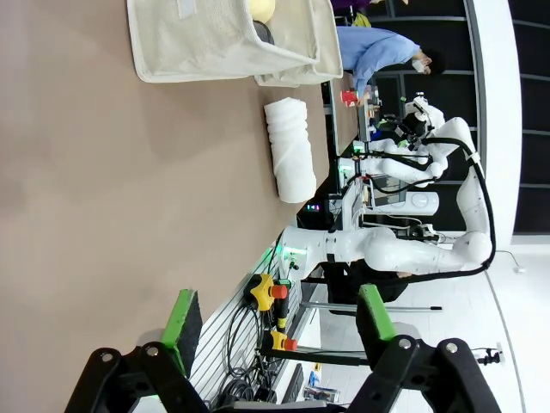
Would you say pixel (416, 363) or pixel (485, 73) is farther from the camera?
Pixel (485, 73)

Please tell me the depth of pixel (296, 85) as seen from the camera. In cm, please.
Around 74.5cm

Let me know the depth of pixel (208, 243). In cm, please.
Around 42.2cm

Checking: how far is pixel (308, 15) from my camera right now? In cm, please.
Around 44.9cm

